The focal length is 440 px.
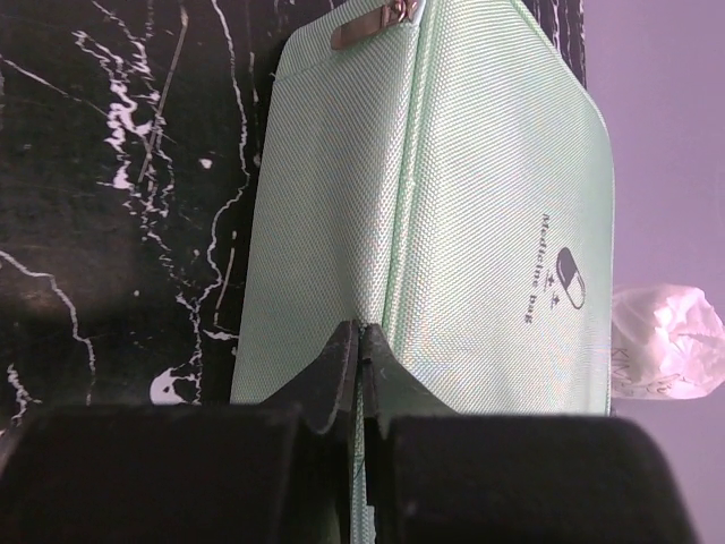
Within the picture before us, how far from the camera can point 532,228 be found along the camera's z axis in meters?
0.198

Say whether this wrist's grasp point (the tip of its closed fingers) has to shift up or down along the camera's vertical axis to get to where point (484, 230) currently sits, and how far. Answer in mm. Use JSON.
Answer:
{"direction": "up", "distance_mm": 37}

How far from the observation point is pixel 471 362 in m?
0.167

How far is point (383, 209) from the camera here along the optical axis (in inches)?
5.61

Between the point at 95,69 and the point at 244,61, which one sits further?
the point at 244,61

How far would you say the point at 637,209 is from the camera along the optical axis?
23.52 inches

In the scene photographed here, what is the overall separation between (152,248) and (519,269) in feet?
0.503

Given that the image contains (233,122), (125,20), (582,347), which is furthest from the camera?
(582,347)

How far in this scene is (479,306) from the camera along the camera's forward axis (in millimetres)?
170

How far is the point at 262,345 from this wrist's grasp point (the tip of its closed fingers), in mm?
45

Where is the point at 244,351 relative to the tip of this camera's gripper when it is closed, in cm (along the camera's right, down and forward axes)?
(-4.8, 1.2, 3.3)

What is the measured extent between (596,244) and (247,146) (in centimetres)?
20.1

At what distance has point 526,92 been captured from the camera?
197 millimetres

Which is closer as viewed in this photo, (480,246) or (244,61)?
(480,246)

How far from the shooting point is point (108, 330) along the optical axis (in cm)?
16.6

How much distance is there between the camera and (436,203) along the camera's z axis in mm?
151

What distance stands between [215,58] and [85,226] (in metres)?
0.095

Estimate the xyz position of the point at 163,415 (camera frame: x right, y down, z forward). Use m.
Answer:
(-0.016, 0.011, 0.035)

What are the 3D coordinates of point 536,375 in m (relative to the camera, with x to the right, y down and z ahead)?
(0.080, 0.046, 0.203)

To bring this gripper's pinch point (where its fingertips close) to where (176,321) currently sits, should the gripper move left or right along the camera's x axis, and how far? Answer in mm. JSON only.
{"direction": "left", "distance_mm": 77}

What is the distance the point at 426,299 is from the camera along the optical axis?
0.487ft

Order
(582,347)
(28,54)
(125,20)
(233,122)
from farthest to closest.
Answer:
(582,347), (233,122), (125,20), (28,54)

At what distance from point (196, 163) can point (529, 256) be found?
0.152 metres

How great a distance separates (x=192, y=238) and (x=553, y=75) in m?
0.190

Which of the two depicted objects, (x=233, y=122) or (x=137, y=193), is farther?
(x=233, y=122)

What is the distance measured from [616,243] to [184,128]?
61.1 centimetres

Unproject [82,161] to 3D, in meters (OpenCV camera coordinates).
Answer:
(-0.103, -0.042, 0.160)
